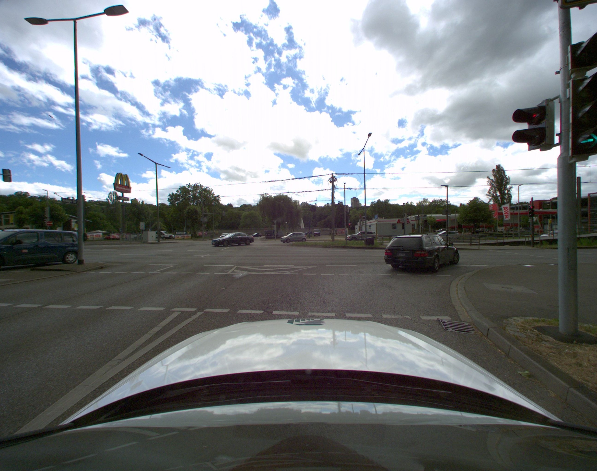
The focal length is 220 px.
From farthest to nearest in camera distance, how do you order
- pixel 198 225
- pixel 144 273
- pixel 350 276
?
1. pixel 198 225
2. pixel 144 273
3. pixel 350 276

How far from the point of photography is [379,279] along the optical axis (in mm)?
7350

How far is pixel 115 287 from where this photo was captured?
22.0 ft

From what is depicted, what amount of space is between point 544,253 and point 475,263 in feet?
24.1

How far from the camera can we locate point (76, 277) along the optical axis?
8309 millimetres

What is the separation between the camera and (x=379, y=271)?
352 inches

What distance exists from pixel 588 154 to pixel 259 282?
6879mm

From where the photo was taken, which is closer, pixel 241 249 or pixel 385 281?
pixel 385 281

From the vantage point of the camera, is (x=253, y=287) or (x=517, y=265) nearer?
(x=253, y=287)

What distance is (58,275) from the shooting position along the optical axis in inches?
335

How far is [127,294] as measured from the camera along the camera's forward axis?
226 inches

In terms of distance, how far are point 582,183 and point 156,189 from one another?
2048 inches

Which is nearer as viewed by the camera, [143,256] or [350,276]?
[350,276]

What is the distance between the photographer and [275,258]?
1335 centimetres

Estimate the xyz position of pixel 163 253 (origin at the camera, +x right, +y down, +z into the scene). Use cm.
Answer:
(-1089, 146, 1750)

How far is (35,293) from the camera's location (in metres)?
5.88

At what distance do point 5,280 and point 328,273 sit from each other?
35.2 ft

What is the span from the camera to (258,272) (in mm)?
9043

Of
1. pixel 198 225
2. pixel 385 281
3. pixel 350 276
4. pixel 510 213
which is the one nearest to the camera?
pixel 385 281

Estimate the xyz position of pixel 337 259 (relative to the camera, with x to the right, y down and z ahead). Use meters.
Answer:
(1.99, 1.43, 12.72)

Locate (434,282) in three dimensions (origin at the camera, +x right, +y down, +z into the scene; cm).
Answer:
(402, 147, 683)

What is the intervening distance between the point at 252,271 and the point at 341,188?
22970 millimetres

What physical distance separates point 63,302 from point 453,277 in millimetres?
11124
